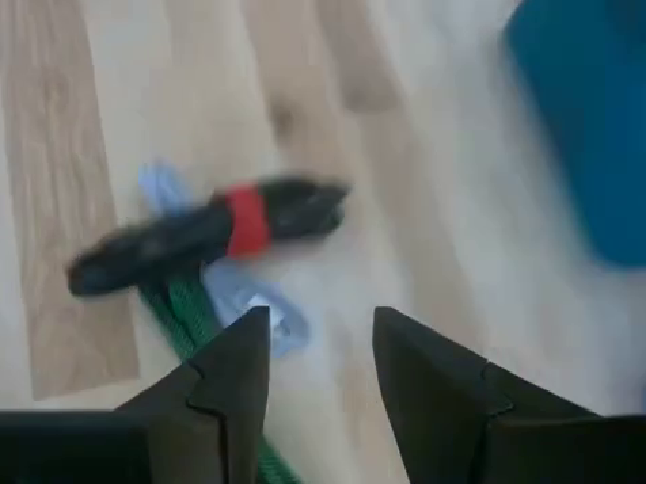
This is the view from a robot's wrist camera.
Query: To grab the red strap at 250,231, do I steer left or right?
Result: Left, I think.
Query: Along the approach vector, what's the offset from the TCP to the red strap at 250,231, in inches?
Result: Roughly 3.8 in ahead of the tips.
